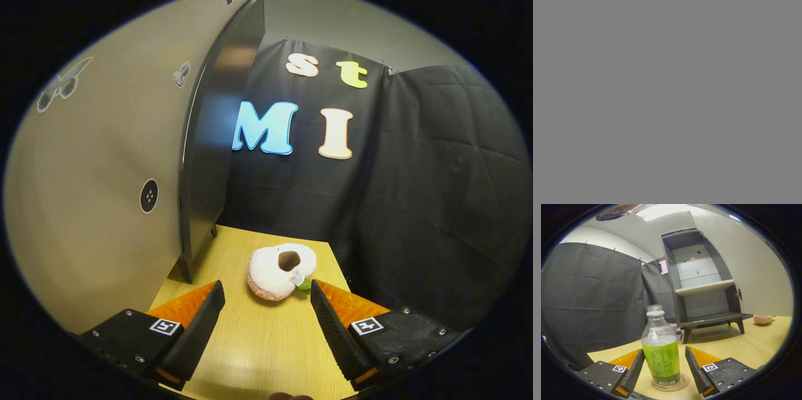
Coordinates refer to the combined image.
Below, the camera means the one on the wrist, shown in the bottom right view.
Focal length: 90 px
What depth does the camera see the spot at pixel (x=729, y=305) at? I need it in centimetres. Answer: 55.7 cm.
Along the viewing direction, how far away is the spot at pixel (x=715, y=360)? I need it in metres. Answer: 0.078 m.
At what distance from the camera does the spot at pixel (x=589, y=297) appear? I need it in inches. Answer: 24.2 in.
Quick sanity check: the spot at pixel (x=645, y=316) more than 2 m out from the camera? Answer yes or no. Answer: No.
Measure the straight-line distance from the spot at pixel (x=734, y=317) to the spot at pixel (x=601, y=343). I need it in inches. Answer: 46.0 in.
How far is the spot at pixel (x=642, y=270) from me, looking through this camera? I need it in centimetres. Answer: 142.6 cm.
